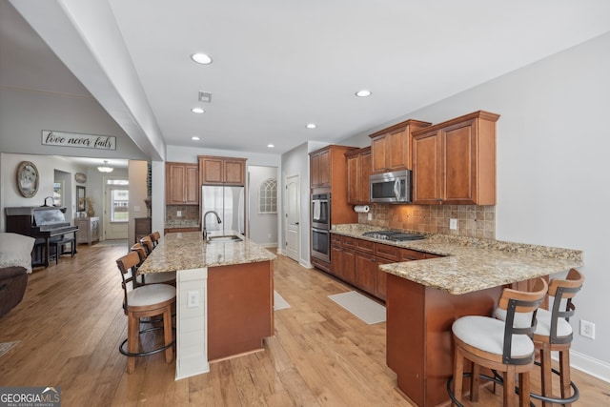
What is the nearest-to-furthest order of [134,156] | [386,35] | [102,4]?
[102,4], [386,35], [134,156]

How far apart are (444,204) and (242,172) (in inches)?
167

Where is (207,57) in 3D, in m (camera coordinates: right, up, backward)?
(-0.87, 1.29, -2.31)

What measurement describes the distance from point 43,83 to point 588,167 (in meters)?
6.34

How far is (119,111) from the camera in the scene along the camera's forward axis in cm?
230

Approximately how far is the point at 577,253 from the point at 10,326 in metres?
5.61

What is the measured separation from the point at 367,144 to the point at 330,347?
11.1 feet

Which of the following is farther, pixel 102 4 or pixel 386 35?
pixel 386 35

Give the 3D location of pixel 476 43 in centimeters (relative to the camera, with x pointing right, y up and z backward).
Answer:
(139, 130, -212)

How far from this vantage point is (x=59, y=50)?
53.4 inches

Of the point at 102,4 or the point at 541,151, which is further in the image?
the point at 541,151

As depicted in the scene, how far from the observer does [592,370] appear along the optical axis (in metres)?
2.07

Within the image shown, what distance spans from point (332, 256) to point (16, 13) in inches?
179

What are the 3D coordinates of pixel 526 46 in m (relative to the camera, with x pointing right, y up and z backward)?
(1.85, 1.31, -2.17)

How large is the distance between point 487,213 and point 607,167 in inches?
38.3

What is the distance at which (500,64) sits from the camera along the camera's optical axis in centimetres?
245

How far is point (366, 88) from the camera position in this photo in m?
2.95

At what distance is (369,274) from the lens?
3.70 meters

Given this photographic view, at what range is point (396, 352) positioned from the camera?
73.9 inches

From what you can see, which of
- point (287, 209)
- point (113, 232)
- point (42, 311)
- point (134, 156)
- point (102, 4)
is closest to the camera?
point (102, 4)

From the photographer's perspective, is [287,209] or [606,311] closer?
[606,311]

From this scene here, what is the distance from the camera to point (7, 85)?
13.0 ft

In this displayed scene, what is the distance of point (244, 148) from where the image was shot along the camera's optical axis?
6055 millimetres
